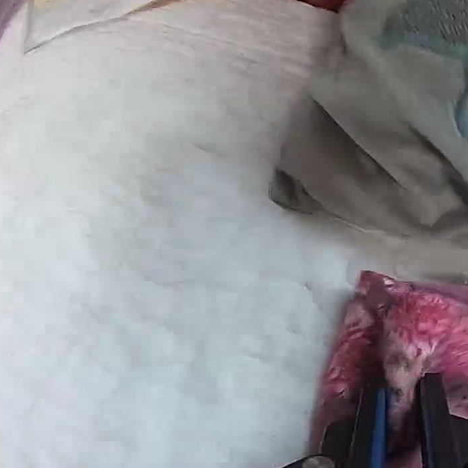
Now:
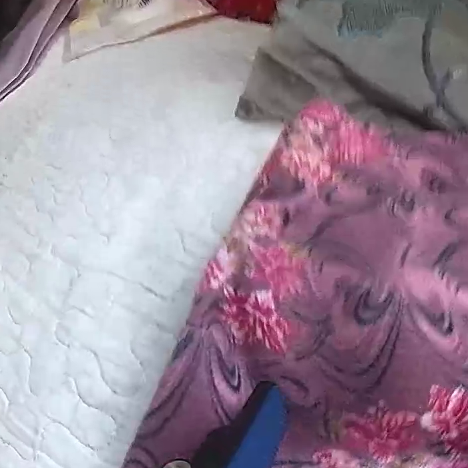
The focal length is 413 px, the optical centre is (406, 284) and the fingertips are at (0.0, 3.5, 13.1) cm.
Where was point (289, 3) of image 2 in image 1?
[363, 27]
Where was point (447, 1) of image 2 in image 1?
out of view
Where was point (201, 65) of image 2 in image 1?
[213, 82]
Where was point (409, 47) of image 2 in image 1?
out of view
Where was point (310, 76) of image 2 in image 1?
[398, 172]
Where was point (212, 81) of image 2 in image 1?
[233, 120]
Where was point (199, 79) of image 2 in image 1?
[214, 112]
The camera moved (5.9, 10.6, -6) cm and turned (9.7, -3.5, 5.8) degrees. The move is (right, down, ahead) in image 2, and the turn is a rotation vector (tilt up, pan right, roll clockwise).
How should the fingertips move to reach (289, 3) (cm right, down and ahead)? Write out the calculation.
In image 1: (363, 27)
Lens distortion: too large to triangulate
Depth ≈ 20.0 cm
Right of the camera ≈ -7.1 cm
Down from the camera ≈ -17.1 cm
Offset = (right, down, depth) - fingertips = (-7.1, -17.1, 20.0) - (0.0, 3.5, 13.1) = (-7.1, -20.6, 6.9) cm
Between the fingers? no
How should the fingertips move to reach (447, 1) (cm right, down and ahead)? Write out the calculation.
In image 1: out of view, so can't triangulate
Depth ≈ 19.6 cm
Right of the camera ≈ 2.4 cm
Down from the camera ≈ -16.3 cm
Offset = (right, down, depth) - fingertips = (2.4, -16.3, 19.6) - (0.0, 3.5, 13.1) = (2.4, -19.8, 6.5) cm
Between the fingers? no
